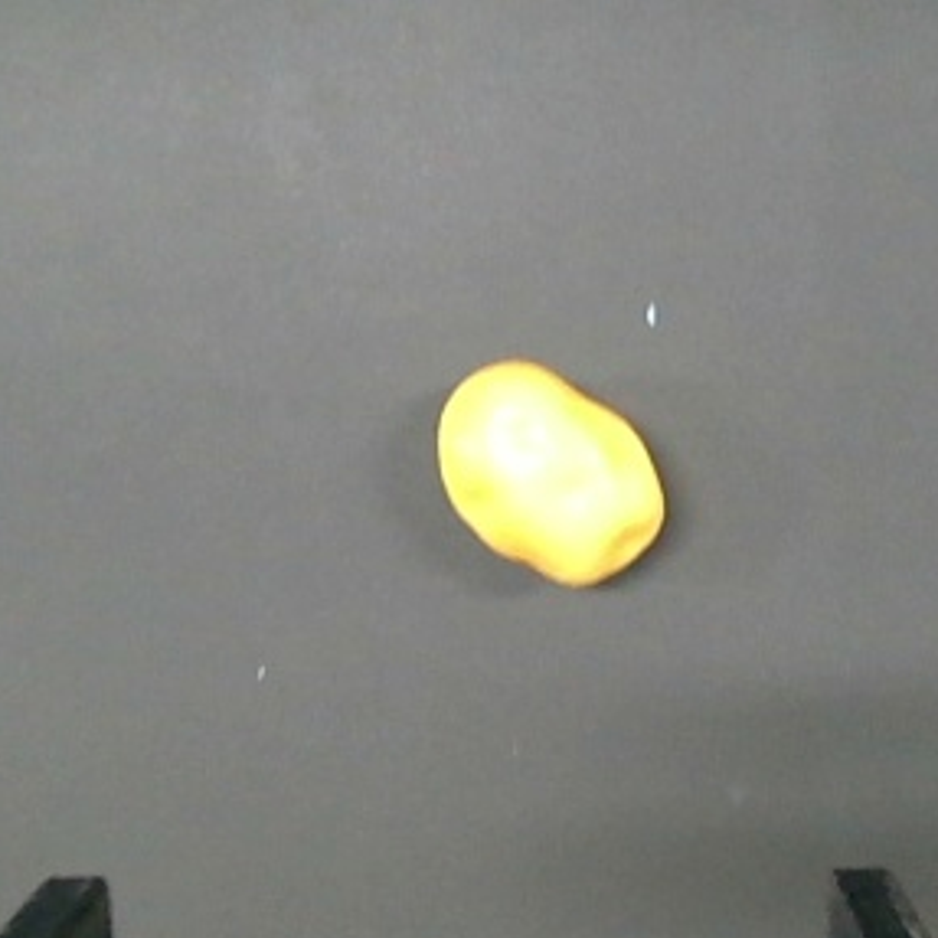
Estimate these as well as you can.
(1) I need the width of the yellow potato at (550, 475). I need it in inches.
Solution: 3.6 inches
